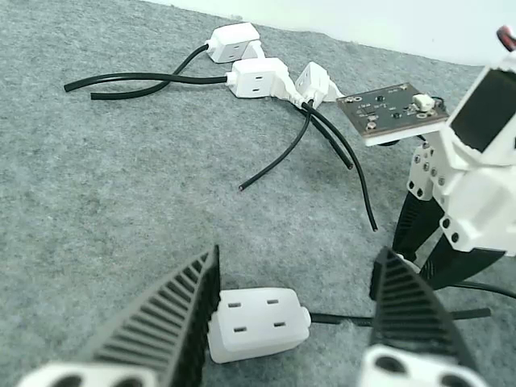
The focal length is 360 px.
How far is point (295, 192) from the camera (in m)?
0.270
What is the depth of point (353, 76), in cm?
42.5
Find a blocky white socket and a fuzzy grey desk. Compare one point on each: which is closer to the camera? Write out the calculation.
Blocky white socket: at (258, 324), depth ≈ 17.5 cm
Fuzzy grey desk: at (122, 177), depth ≈ 22.5 cm
Compare the depths: 17.5 < 22.5
Answer: blocky white socket
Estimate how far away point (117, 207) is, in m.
0.210
